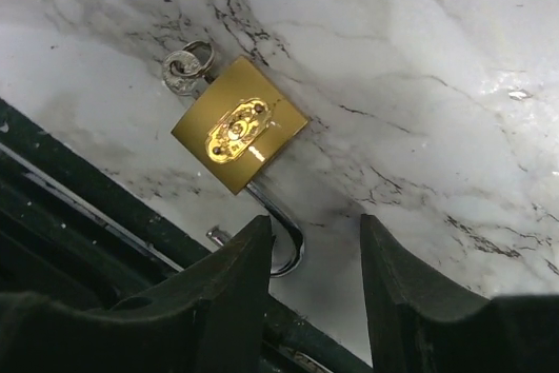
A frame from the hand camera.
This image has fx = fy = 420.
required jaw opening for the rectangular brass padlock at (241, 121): 4 cm
